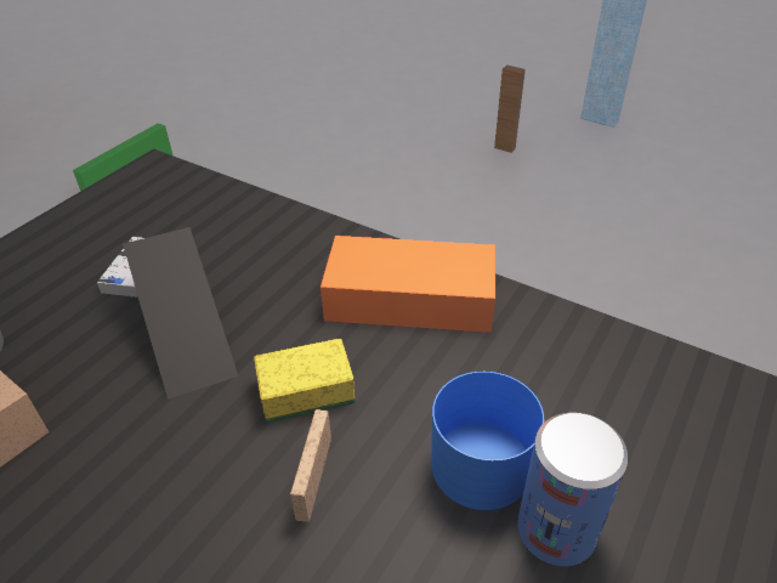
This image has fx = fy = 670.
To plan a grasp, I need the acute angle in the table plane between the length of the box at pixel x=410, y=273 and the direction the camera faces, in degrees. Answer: roughly 83°
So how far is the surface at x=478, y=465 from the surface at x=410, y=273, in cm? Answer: roughly 26.0 centimetres
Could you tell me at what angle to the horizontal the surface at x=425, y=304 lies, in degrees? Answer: roughly 90°
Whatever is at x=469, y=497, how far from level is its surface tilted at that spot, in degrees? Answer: roughly 89°
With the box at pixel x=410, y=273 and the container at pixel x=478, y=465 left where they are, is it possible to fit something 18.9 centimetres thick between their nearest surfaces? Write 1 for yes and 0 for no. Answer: 0
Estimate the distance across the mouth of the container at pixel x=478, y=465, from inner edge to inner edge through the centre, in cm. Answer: roughly 9.1 centimetres
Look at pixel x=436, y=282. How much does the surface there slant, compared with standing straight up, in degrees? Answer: roughly 90°
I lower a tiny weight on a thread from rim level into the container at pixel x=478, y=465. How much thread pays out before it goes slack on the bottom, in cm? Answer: roughly 7.3 centimetres
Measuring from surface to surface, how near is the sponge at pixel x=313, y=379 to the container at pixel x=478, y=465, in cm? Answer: roughly 9.3 centimetres
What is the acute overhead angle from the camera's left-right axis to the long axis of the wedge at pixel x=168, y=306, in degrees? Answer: roughly 66°
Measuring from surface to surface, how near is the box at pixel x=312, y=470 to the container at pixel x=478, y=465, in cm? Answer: roughly 9.6 centimetres
